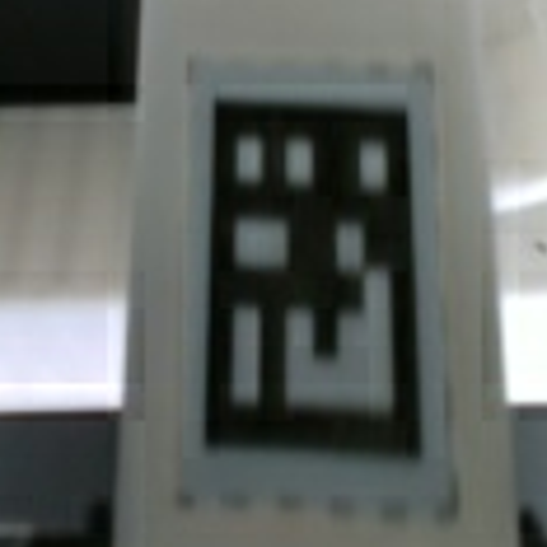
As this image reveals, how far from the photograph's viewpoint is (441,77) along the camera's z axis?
0.245 ft

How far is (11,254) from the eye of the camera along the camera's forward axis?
0.145m

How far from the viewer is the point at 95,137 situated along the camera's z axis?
156mm

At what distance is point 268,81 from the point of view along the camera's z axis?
7.4 cm

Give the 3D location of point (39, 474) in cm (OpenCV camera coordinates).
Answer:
(-7.1, 3.4, 22.7)

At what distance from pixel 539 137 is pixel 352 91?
0.237ft

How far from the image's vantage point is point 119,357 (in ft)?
0.484

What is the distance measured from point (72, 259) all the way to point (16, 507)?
110 mm

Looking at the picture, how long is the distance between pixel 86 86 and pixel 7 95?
0.018 metres

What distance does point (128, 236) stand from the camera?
14.6 centimetres

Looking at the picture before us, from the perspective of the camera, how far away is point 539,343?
0.484 ft

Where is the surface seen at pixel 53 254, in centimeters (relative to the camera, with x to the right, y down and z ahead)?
(-4.3, -0.2, 14.5)

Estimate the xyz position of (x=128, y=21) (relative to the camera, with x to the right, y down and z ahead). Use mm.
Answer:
(-30, -29, 149)

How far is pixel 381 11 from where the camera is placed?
2.98 inches

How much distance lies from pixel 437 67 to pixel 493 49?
7.5cm

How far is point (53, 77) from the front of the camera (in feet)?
0.511

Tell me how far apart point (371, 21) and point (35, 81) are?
10.2 centimetres
